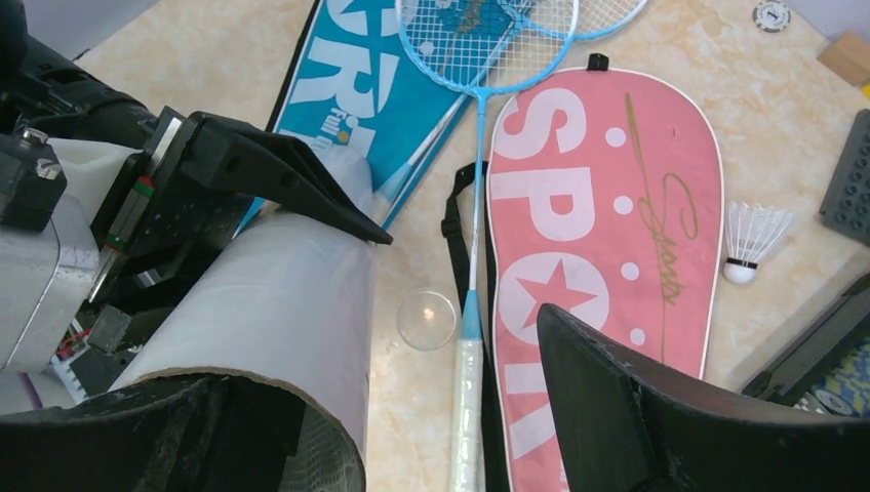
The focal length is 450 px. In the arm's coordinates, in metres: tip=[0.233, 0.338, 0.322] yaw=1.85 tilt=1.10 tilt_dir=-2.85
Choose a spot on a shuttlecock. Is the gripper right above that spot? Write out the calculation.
Shuttlecock: pixel (756, 228)
Spot straight below the gripper: (436, 340)
Gap right in the picture ≈ 0.303 m
Gap up in the picture ≈ 0.102 m
Picture right, in the arm's axes = (cos(yaw), sin(yaw)) = (cos(1.85), sin(1.85)) = (-0.276, 0.961)
Picture up, in the arm's axes = (-sin(yaw), cos(yaw)) = (-0.961, -0.276)
Move = gap right × picture right + gap up × picture up = 0.303 × (-0.276, 0.961) + 0.102 × (-0.961, -0.276) = (-0.182, 0.263) m
Goal = tip + move = (0.233, 0.338) + (-0.182, 0.263) = (0.051, 0.601) m
Length of the move = √((-0.182)² + 0.263²) = 0.320 m
Lined up (within 0.02 m)? 0.320 ≥ 0.02, so no
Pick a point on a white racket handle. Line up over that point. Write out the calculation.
White racket handle: pixel (469, 354)
Spot straight below the gripper: (436, 340)
Gap right in the picture ≈ 0.032 m
Gap up in the picture ≈ -0.013 m
Picture right, in the arm's axes = (cos(yaw), sin(yaw)) = (cos(1.85), sin(1.85)) = (-0.276, 0.961)
Picture up, in the arm's axes = (-sin(yaw), cos(yaw)) = (-0.961, -0.276)
Move = gap right × picture right + gap up × picture up = 0.032 × (-0.276, 0.961) + (-0.013) × (-0.961, -0.276) = (0.004, 0.034) m
Goal = tip + move = (0.233, 0.338) + (0.004, 0.034) = (0.237, 0.372) m
Length of the move = √(0.004² + 0.034²) = 0.034 m
Already lined up (within 0.02 m)? 0.034 ≥ 0.02, so no
